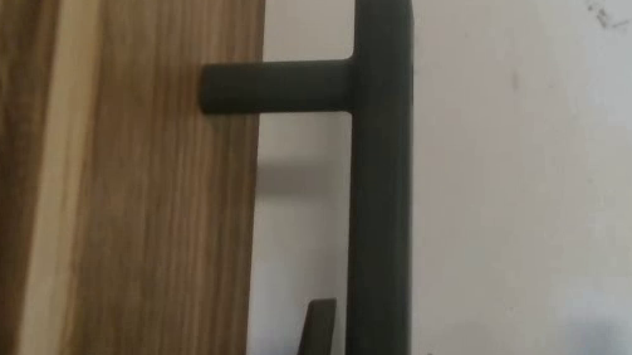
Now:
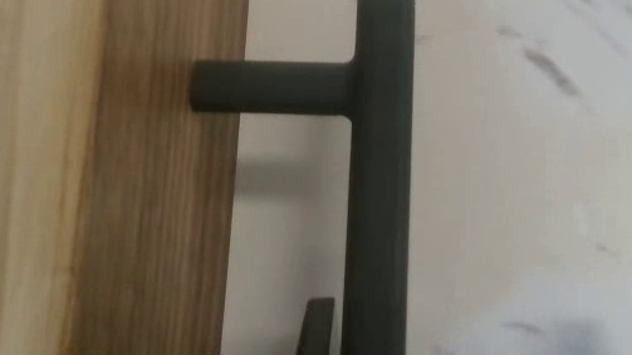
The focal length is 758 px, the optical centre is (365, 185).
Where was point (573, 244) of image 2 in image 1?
out of view
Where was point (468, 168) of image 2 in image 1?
out of view
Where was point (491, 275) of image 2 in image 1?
out of view
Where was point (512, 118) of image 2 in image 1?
out of view
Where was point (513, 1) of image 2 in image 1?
out of view
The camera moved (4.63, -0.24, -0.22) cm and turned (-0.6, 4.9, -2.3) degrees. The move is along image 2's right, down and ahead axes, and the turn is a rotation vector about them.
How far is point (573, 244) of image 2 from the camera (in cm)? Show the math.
Match in image 1: out of view, so can't triangulate
Estimated depth ~ 24.3 cm
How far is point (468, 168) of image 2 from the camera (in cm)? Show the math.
Match in image 1: out of view, so can't triangulate
Estimated depth ~ 25.2 cm
